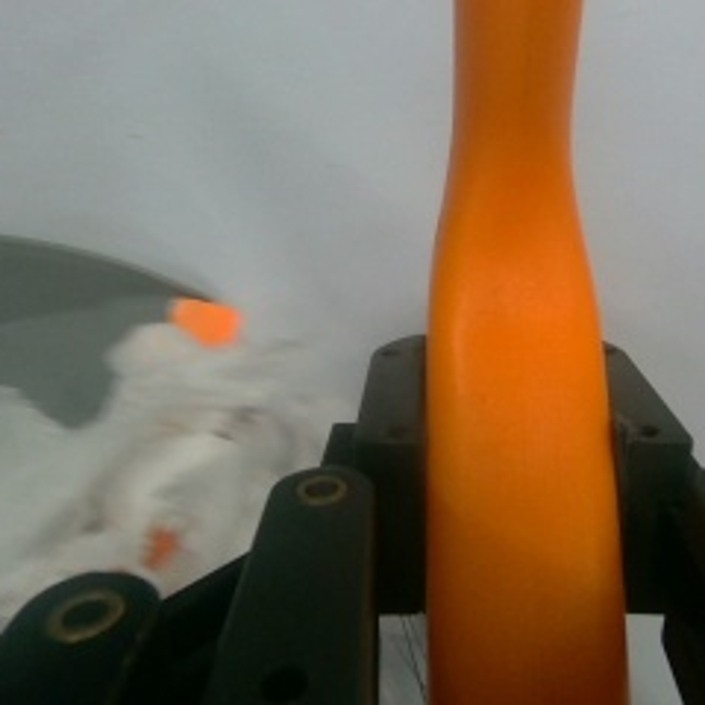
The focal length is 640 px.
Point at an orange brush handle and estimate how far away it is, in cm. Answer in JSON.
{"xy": [527, 574], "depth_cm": 7.2}
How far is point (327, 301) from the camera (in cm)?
17.5
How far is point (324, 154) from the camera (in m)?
0.194
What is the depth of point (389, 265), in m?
0.177
